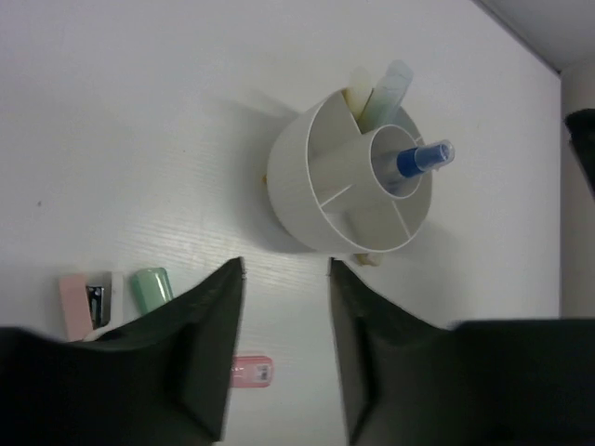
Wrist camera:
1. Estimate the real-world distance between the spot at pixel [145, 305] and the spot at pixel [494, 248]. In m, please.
Best guess: 0.510 meters.
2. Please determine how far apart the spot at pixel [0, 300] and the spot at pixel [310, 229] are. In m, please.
Around 0.229 meters.
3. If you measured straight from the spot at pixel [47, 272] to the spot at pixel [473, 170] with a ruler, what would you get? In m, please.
They're about 0.552 meters apart.
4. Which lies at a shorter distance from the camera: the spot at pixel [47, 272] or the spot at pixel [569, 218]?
The spot at pixel [47, 272], it seems.
